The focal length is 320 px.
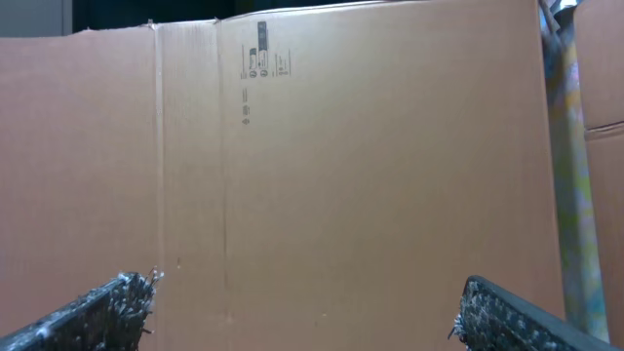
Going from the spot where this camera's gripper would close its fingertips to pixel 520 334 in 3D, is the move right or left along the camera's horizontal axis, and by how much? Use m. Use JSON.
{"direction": "right", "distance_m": 0.047}

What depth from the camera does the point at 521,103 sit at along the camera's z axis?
64.4cm

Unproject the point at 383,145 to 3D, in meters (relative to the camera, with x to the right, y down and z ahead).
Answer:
(0.153, -0.058, 0.650)

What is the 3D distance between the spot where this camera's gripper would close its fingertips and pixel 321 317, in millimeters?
593

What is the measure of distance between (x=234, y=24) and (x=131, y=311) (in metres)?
0.711

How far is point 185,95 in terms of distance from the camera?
680mm

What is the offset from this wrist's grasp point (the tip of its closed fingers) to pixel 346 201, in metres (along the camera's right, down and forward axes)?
(0.076, 0.021, 0.551)

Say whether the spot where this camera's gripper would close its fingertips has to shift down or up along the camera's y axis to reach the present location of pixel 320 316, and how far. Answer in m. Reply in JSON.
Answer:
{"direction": "down", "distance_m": 0.250}

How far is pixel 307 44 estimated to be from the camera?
674 mm

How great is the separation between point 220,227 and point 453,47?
2.018 feet

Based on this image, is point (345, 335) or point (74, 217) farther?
point (74, 217)

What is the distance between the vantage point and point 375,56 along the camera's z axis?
66.5cm

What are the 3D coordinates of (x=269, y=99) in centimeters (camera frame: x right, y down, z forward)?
(-8.4, -15.7, 66.9)

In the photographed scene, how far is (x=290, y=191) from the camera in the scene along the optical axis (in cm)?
65.3

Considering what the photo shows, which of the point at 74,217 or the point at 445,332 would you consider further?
the point at 74,217

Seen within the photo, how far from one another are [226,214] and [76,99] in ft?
1.382

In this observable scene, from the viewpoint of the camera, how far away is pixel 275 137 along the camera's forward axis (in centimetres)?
66.2

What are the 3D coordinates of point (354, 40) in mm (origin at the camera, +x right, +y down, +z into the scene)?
(96, -284, 670)

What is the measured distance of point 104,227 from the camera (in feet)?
2.172

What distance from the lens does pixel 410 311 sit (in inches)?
24.59

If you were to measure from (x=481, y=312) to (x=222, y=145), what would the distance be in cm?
63.4

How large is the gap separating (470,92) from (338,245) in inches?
16.37

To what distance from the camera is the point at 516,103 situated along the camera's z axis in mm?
644

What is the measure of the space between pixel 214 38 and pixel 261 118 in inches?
8.27
